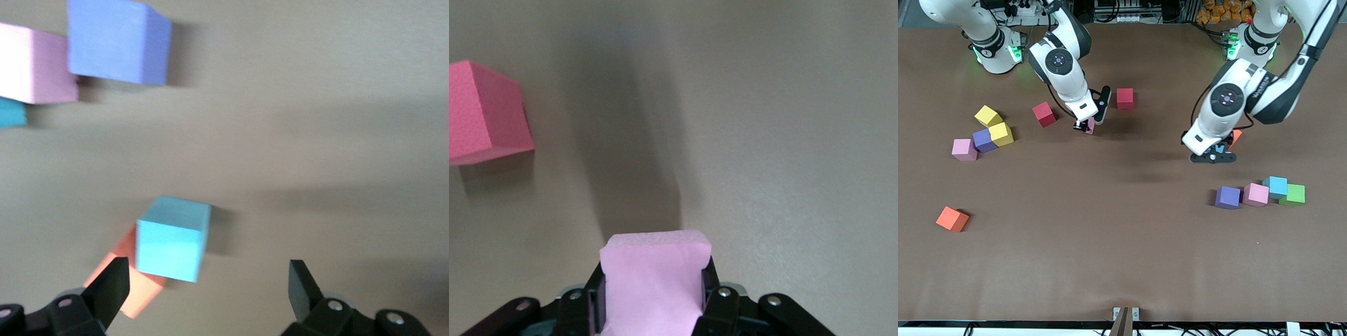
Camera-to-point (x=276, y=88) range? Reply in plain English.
265 millimetres from the camera.
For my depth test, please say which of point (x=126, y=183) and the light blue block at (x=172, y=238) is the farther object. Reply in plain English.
Point (x=126, y=183) is further.
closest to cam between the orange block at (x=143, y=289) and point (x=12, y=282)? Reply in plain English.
The orange block at (x=143, y=289), I think.
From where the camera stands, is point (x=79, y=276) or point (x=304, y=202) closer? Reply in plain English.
It's point (x=304, y=202).
